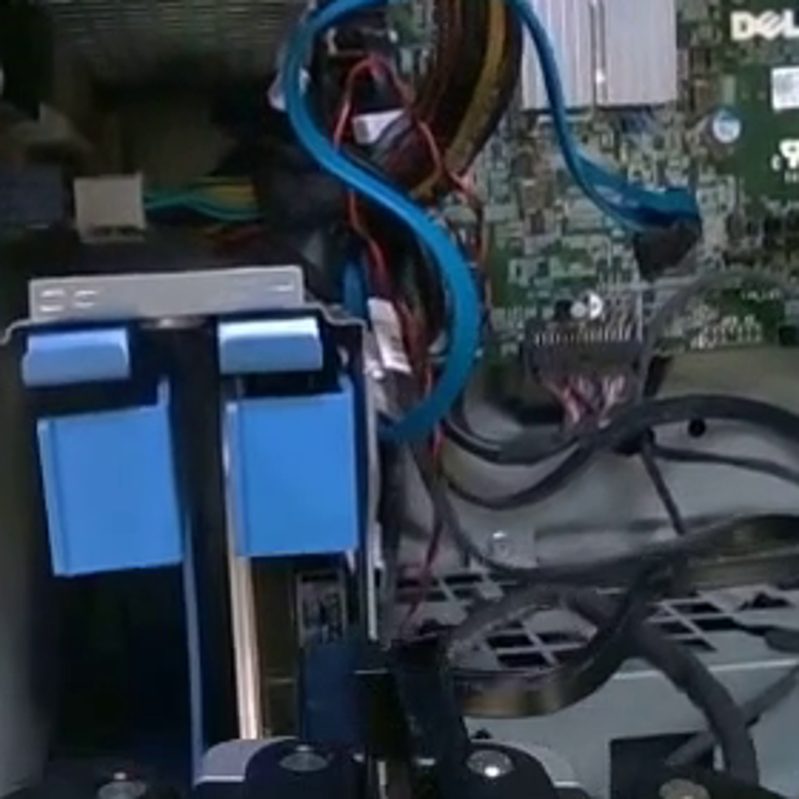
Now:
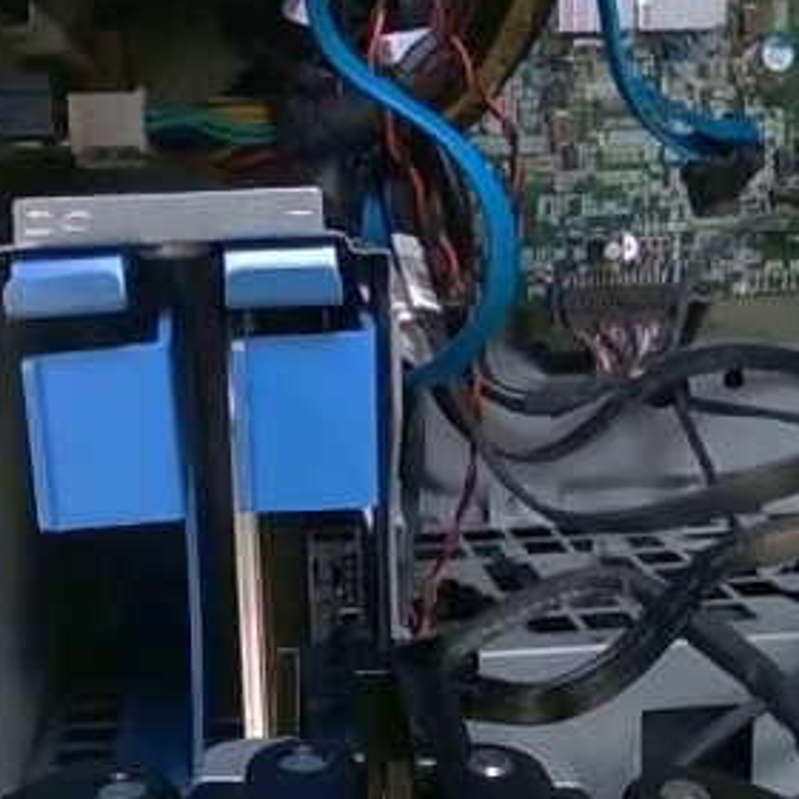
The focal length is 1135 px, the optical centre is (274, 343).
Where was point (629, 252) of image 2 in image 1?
[594, 310]
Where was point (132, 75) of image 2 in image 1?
[130, 156]
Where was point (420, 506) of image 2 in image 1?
[401, 551]
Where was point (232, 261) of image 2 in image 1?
[225, 331]
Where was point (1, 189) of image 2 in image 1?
[12, 264]
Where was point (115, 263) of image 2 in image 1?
[120, 336]
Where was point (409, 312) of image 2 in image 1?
[382, 372]
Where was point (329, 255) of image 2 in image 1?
[311, 325]
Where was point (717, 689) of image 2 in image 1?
[680, 717]
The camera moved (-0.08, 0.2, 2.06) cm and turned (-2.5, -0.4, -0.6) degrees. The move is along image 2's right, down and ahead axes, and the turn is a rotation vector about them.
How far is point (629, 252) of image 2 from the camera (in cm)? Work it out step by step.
In image 1: (594, 310)
Lens distortion: small
Without the rotation = (594, 310) rotated by (2.5, 0.4, 0.6) degrees = (604, 264)
Parallax in x = 604 - 629 = -25 px
Pixels from centre = 604 - 274 = 330 px
Depth = (focal length * move right - pixels from centre * move ahead) / parallax = (1135 * (-0.08) - 330 * 2.06) / (-25) = (-90.8 - 679.8) / (-25) = -770.6 / (-25) = 30.8 cm
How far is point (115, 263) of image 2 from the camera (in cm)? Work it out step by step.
In image 1: (120, 336)
Lens distortion: small
Without the rotation = (120, 336) rotated by (2.5, 0.4, 0.6) degrees = (128, 285)
Parallax in y = 285 - 263 = 22 px
Pixels from centre = 285 - 343 = -58 px
Depth = (focal length * move down - pixels from centre * move ahead) / parallax = (1135 * 0.2 - (-58) * 2.06) / 22 = (227 - (-119.48)) / 22 = 346.48 / 22 = 15.7 cm
